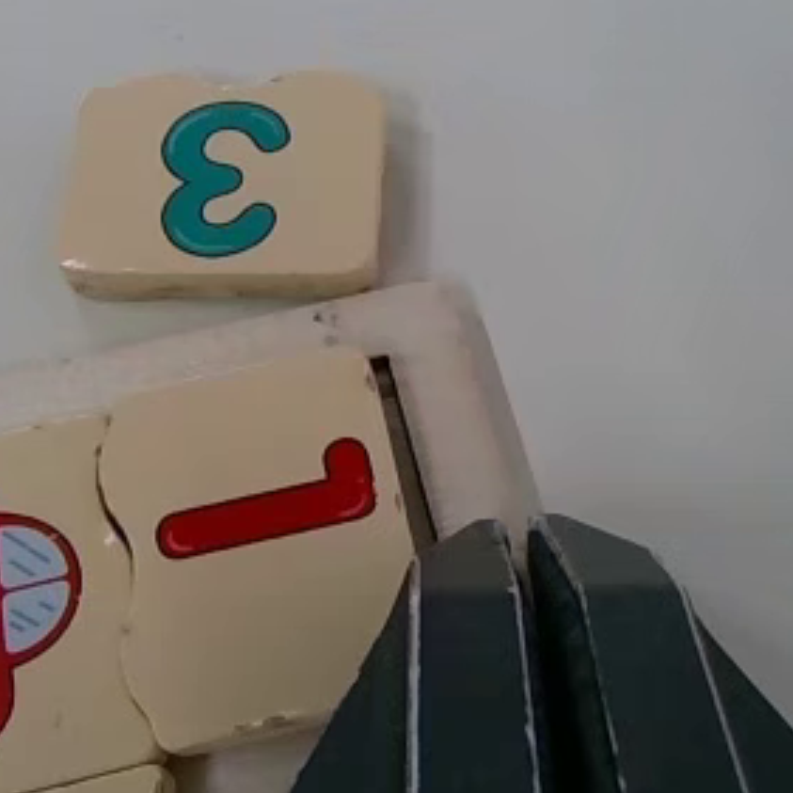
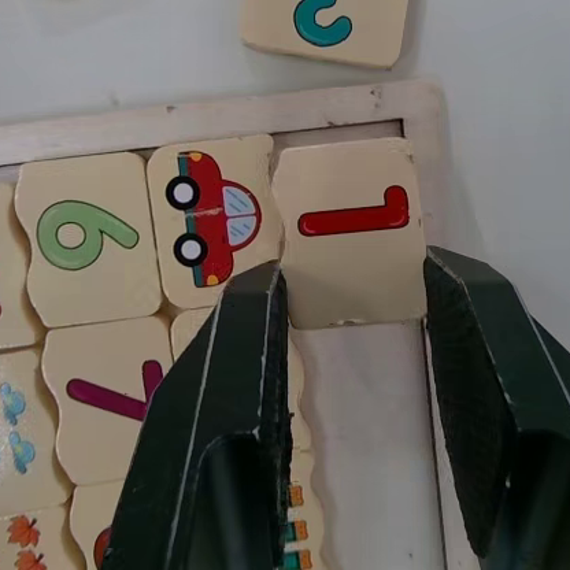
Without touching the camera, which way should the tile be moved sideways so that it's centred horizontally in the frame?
Right.
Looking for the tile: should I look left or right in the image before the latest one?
Left.
